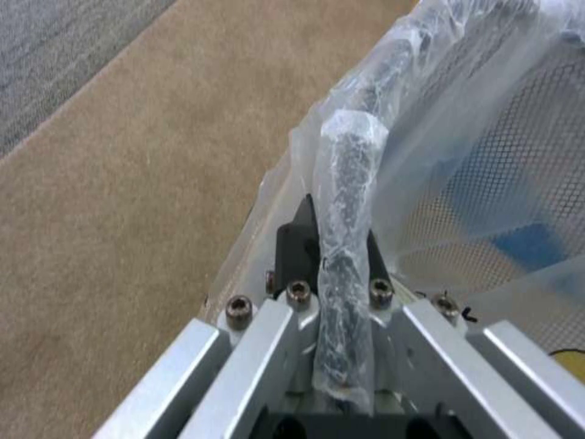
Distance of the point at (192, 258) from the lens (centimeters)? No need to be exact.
The camera is 42 cm from the point at (192, 258).
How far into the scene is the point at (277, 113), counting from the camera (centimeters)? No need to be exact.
I'd estimate 61 cm.
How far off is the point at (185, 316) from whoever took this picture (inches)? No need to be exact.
15 in from the camera.
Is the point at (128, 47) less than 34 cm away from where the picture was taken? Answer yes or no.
no
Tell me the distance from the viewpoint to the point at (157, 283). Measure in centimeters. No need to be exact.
Approximately 39 cm.
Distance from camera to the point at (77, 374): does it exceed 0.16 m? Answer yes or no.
yes
